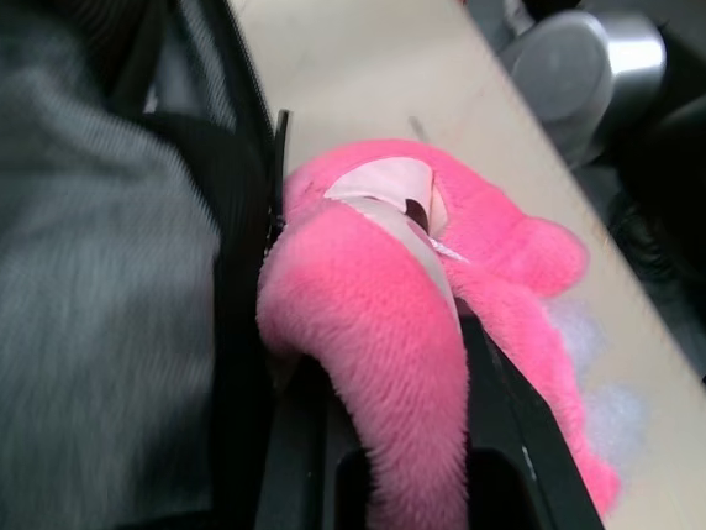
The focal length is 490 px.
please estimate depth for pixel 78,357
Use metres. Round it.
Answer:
0.07
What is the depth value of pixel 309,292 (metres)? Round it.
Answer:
0.06
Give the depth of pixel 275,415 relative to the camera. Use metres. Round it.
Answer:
0.06
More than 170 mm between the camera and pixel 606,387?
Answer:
no
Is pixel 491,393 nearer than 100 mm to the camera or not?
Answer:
yes
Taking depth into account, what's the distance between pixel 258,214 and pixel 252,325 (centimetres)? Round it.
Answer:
2
